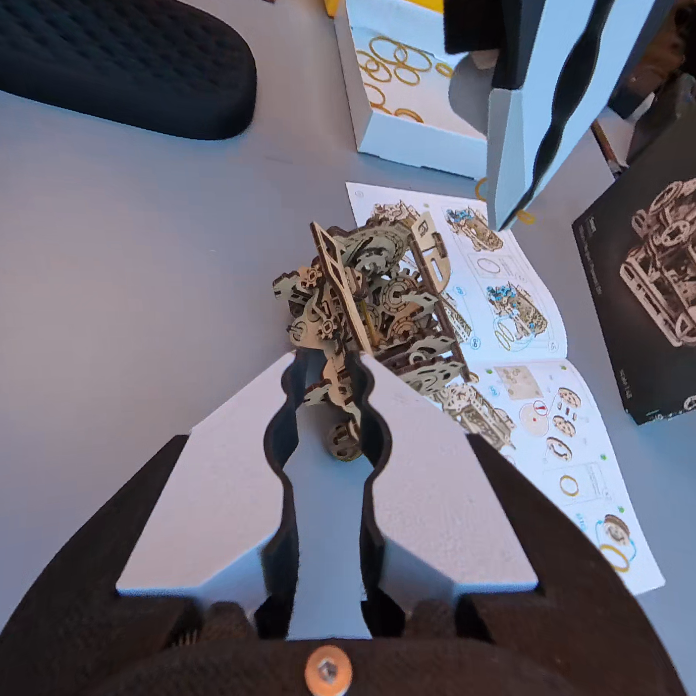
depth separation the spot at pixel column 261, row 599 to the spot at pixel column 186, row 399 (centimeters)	12.7
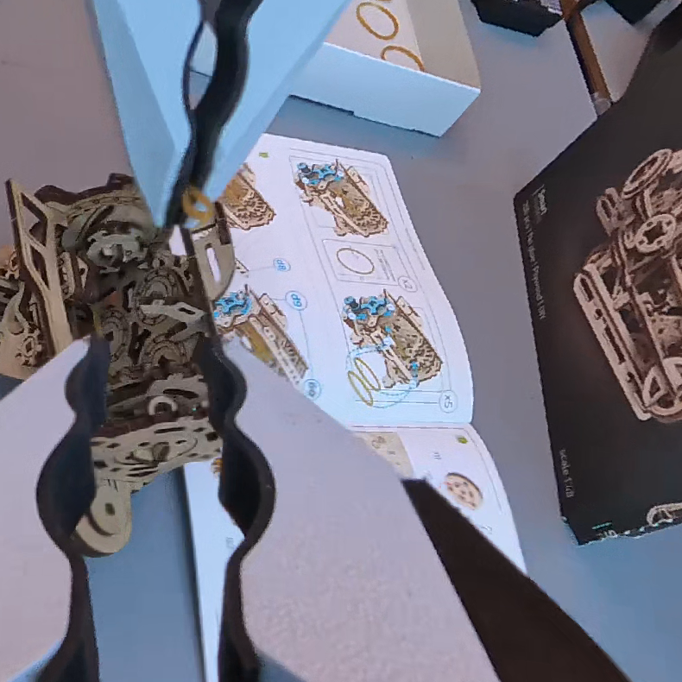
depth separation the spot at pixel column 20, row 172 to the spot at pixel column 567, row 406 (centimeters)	8.2
